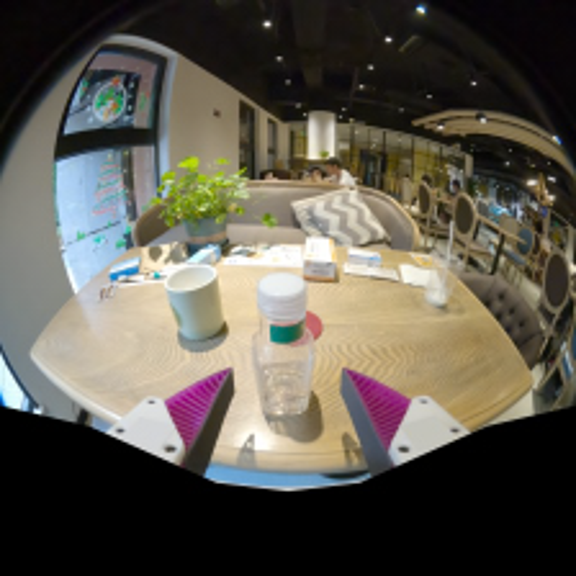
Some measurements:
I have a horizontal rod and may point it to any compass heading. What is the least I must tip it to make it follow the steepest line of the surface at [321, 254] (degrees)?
about 1°
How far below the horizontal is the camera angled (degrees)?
about 32°
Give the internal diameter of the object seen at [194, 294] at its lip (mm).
about 79mm
